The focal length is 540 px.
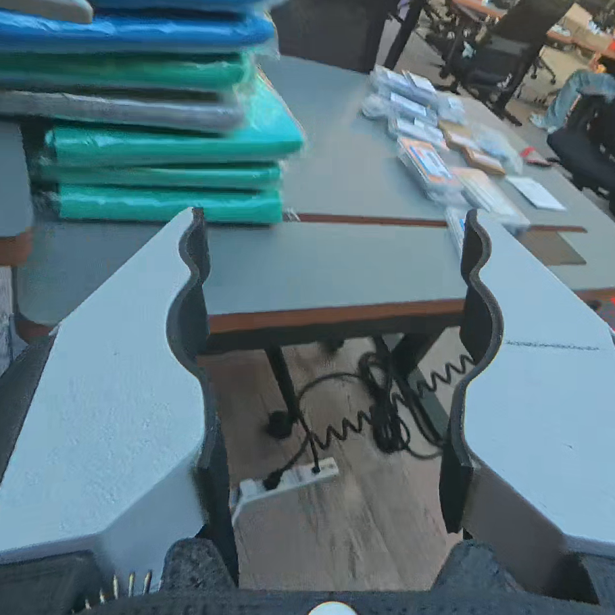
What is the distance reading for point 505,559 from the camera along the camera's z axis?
0.071 meters

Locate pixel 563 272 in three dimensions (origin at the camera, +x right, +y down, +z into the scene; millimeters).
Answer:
(461, -71, 936)

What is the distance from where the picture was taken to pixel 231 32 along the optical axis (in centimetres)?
47.0

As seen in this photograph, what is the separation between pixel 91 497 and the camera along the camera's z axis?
7.1cm

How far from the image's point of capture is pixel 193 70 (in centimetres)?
49.9

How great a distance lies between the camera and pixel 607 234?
3.780ft

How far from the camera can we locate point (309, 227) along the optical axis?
2.455ft

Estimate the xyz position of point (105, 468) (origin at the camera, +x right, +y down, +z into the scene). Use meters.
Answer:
(-0.025, 0.020, 0.074)

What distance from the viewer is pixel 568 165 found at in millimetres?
2647

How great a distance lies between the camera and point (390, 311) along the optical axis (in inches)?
28.12

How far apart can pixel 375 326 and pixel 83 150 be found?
443mm

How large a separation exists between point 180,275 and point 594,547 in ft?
0.262

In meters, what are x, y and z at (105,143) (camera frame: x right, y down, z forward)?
(-0.195, -0.166, 0.534)

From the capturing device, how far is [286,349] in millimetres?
1663
